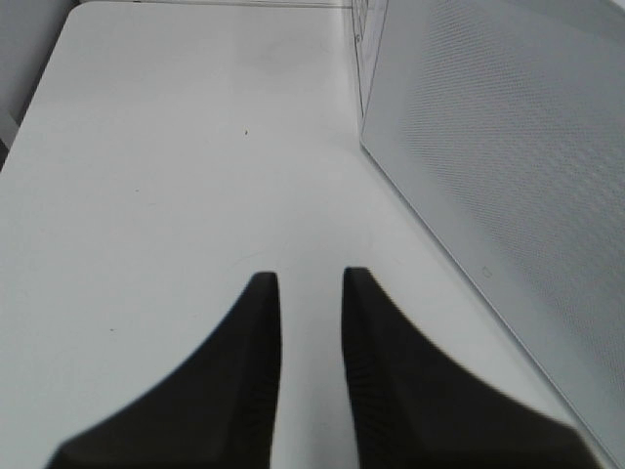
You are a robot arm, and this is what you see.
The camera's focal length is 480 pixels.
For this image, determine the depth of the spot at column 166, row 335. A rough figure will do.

15 in

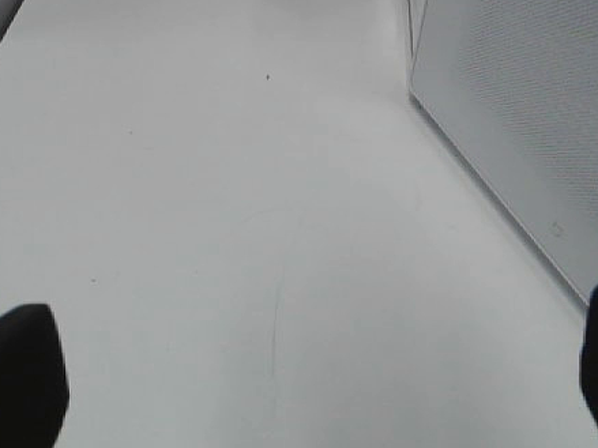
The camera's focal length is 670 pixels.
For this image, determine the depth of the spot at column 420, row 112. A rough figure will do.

21 in

